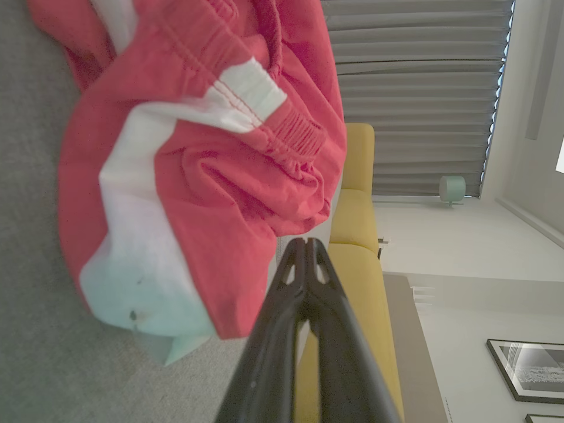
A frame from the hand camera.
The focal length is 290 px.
Query: Let me know how far beyond the spot at (233, 207) the spot at (446, 39) sits along the viewing direction.
Result: 287 cm.
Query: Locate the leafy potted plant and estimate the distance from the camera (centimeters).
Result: No leafy potted plant in view, so I can't say.
Query: Less than 7 cm from the camera: is that where the garment @ (191, 164) is?
Result: No.
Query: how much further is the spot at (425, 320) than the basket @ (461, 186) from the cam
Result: I can't tell, because I don't see any basket.
